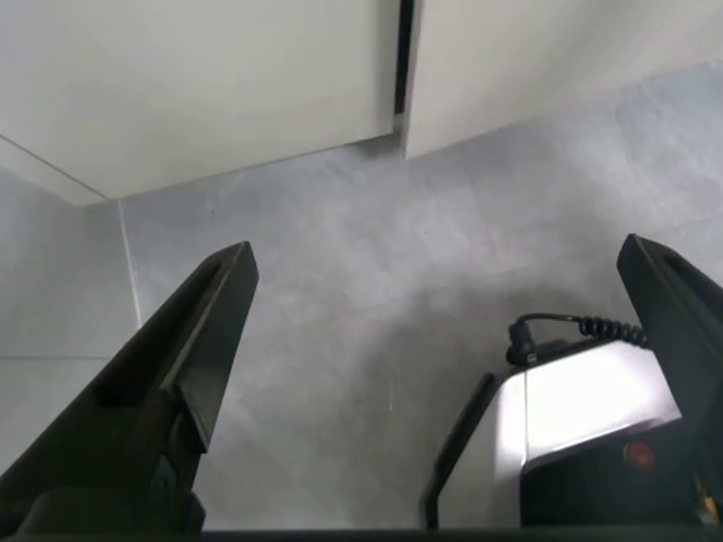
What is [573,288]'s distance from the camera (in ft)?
2.437

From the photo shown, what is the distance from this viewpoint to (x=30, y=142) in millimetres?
489

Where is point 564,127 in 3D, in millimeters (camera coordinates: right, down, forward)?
(339, -242, 799)

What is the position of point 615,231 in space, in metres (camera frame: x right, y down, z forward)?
(0.408, -0.065, 0.759)

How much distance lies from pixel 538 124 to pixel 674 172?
246 mm

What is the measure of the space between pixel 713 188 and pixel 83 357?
964mm

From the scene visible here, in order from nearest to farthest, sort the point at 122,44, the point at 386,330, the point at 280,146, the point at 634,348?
1. the point at 122,44
2. the point at 634,348
3. the point at 280,146
4. the point at 386,330

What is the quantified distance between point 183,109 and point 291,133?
13.8 centimetres

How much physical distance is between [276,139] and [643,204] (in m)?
0.593

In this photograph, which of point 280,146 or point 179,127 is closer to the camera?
point 179,127

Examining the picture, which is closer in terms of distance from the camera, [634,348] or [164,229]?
[634,348]

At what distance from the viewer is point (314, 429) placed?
0.716 meters

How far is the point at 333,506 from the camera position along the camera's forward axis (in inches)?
27.58

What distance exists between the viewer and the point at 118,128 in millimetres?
505

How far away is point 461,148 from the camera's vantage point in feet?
2.591

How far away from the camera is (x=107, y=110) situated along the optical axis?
47.3 centimetres

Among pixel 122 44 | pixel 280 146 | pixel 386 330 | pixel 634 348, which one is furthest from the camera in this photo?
pixel 386 330

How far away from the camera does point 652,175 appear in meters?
0.785

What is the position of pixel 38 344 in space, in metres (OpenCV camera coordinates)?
(-0.325, 0.074, 0.517)

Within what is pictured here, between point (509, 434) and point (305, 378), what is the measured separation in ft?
1.102

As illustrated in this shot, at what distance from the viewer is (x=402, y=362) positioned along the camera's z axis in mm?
732

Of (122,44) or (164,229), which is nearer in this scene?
(122,44)

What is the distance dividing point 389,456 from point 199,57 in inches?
22.03
